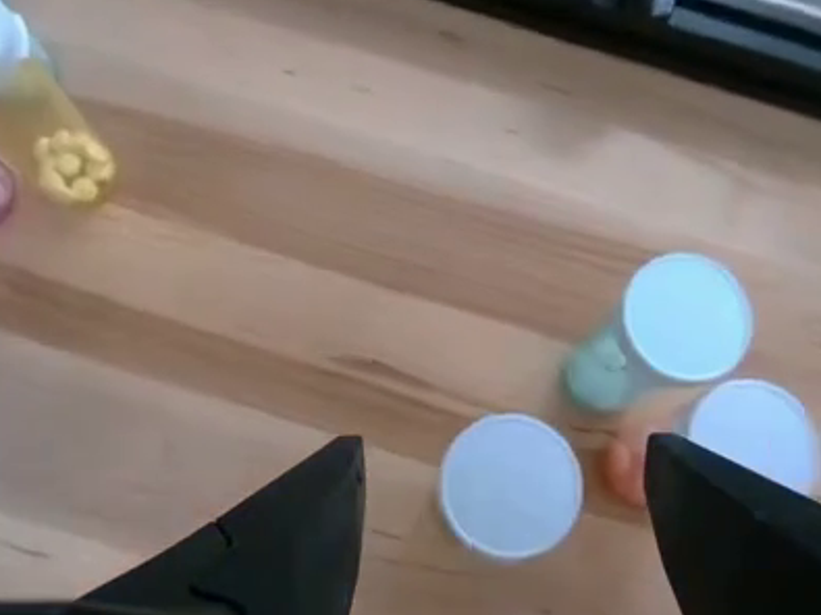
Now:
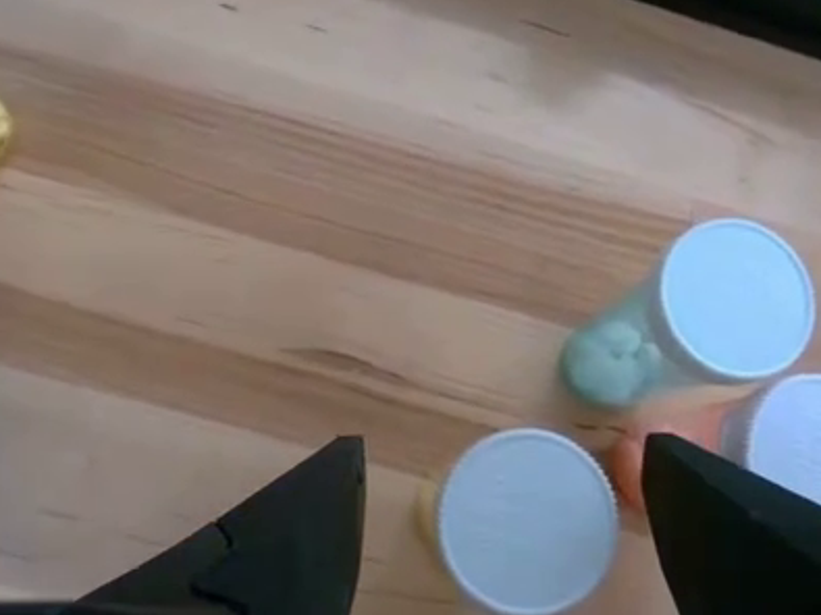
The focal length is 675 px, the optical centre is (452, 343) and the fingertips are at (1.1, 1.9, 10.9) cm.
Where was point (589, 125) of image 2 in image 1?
[594, 172]
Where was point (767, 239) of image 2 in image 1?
[713, 271]
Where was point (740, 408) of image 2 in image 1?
[690, 406]
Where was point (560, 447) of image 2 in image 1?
[537, 427]
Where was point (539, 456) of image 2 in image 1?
[520, 433]
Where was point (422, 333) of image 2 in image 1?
[444, 346]
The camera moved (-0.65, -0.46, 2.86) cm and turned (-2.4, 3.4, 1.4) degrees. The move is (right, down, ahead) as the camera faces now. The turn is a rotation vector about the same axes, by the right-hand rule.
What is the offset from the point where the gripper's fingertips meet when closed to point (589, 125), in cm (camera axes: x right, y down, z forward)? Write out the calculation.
In image 1: (594, 172)
Lens distortion: small
Corrected for the turn = (594, 172) rotated by (2.4, -3.4, -1.4) degrees = (549, 141)
Shift in x = 549 − 589 = -40 px
Pixels from centre = 549 − 452 = 97 px
Depth = (focal length × move right − pixels from centre × move ahead) / shift = (675 × (-0.65) − 97 × 2.86) / (-40) = (-438.75 − 277.42) / (-40) = -716.17 / (-40) = 17.9 cm
Right of the camera = (x − centre x) × depth / focal length = (589 − 452) × 17.9 / 675 = 3.6 cm
Down from the camera = (y − centre y) × depth / focal length = (125 − 343) × 17.9 / 675 = -5.8 cm
From the fingertips = (right, down, depth) − fingertips = (3.6, -5.8, 17.9) − (1.1, 1.9, 10.9) = (2.5, -7.7, 7.0) cm
Between the fingers? no
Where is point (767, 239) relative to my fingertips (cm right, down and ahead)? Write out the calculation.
In image 1: (713, 271)
Lens distortion: small
Corrected for the turn = (713, 271) rotated by (2.4, -3.4, -1.4) degrees = (667, 238)
Shift in x = 667 − 767 = -100 px
Pixels from centre = 667 − 452 = 215 px
Depth = (focal length × move right − pixels from centre × move ahead) / shift = (675 × (-0.65) − 215 × 2.86) / (-100) = (-438.75 − 614.9) / (-100) = -1053.65 / (-100) = 10.5 cm
Right of the camera = (x − centre x) × depth / focal length = (767 − 452) × 10.5 / 675 = 4.9 cm
Down from the camera = (y − centre y) × depth / focal length = (239 − 343) × 10.5 / 675 = -1.6 cm
From the fingertips = (right, down, depth) − fingertips = (4.9, -1.6, 10.5) − (1.1, 1.9, 10.9) = (3.8, -3.5, -0.4) cm
Between the fingers? no
